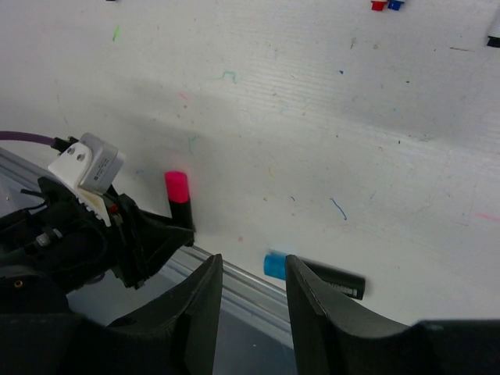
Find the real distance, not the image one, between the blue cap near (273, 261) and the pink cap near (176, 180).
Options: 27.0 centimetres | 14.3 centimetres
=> 14.3 centimetres
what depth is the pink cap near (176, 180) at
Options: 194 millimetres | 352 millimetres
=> 352 millimetres
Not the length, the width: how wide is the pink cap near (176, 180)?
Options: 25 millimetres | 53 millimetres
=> 25 millimetres
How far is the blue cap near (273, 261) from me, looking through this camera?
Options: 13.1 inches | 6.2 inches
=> 13.1 inches
